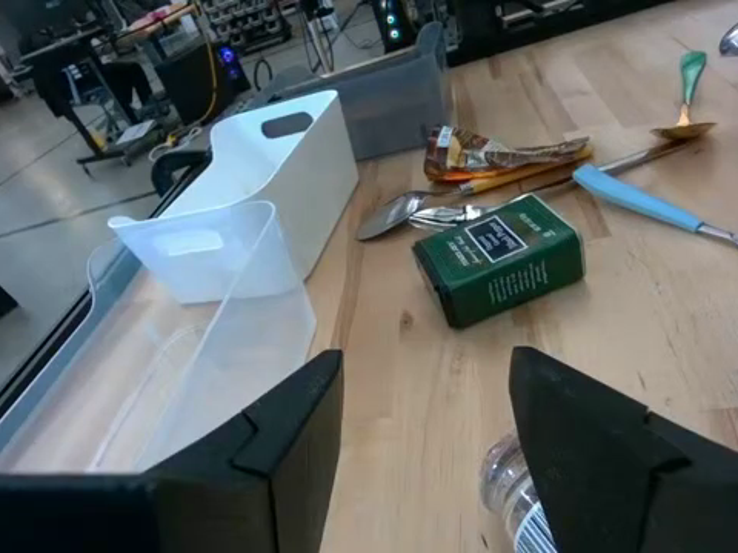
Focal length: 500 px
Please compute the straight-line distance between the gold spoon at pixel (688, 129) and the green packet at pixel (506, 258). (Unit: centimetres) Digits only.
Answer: 18.8
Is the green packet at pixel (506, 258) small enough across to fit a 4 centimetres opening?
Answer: no
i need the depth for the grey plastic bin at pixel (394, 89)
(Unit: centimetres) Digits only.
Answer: 46.3
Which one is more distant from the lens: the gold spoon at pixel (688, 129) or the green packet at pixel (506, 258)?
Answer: gold spoon
